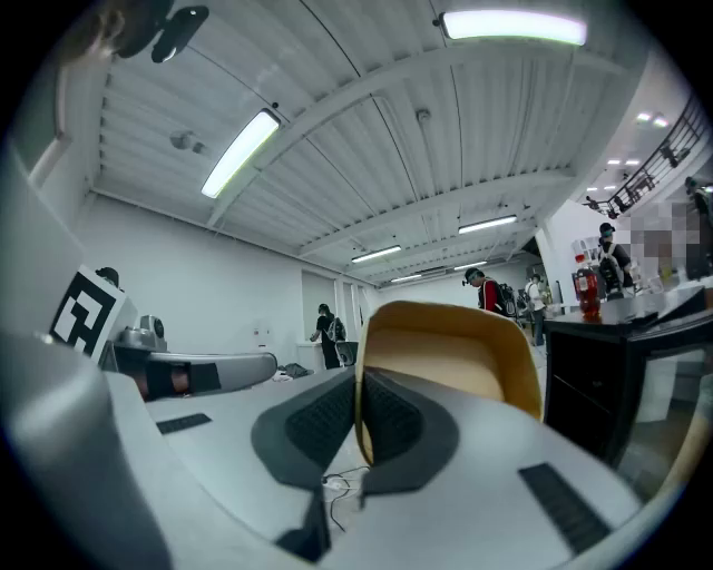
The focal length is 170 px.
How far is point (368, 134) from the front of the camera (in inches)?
54.32

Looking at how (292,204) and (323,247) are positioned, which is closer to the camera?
(292,204)

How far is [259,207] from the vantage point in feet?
7.209

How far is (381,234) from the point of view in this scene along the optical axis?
11.627ft

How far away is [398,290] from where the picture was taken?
229.12 inches

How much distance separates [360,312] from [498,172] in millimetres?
4880

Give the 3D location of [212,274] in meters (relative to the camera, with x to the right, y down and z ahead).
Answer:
(-2.421, -0.168, 2.252)

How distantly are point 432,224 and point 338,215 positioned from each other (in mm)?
1996

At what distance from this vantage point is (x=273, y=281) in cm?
325.0

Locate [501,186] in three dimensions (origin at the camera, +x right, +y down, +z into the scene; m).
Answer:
(2.193, -1.516, 1.916)

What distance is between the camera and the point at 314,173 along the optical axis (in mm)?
1805

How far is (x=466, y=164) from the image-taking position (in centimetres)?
174.6

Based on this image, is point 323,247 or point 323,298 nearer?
point 323,247

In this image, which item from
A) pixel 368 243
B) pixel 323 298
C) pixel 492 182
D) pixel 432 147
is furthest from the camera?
pixel 323 298

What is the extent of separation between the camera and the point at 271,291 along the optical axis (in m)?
3.173

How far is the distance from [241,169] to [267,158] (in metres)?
0.337

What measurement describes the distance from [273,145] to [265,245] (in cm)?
214.7
